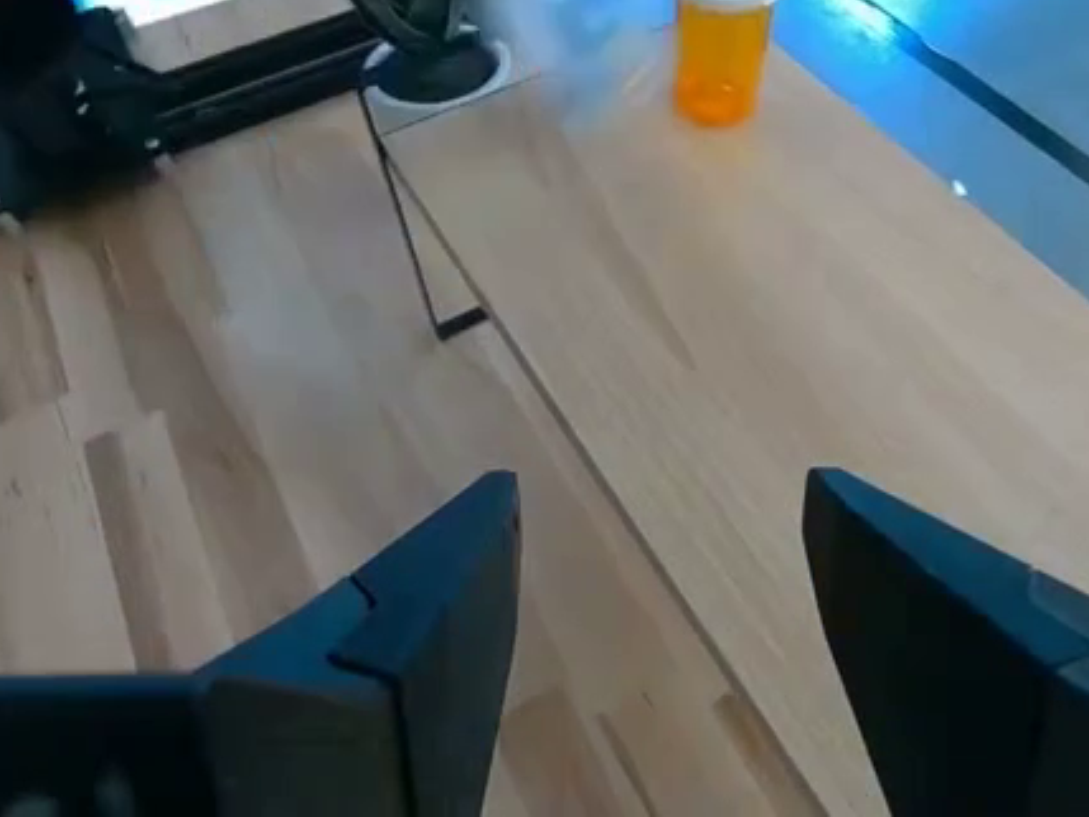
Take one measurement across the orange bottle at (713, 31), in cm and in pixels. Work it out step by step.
Real size ≈ 3.9 cm
Opposite edges: (676, 31), (770, 31)
Size in the image = 770 - 676 = 94 px
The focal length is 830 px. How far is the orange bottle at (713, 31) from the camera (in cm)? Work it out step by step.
Depth = focal length × real size / size in the image = 830 × 3.9 / 94 = 34.4 cm
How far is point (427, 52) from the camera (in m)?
0.498
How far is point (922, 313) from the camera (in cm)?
30.8
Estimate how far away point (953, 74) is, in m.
2.025
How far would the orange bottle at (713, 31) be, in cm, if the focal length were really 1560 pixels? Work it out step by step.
Depth = focal length × real size / size in the image = 1560 × 3.9 / 94 = 64.7 cm
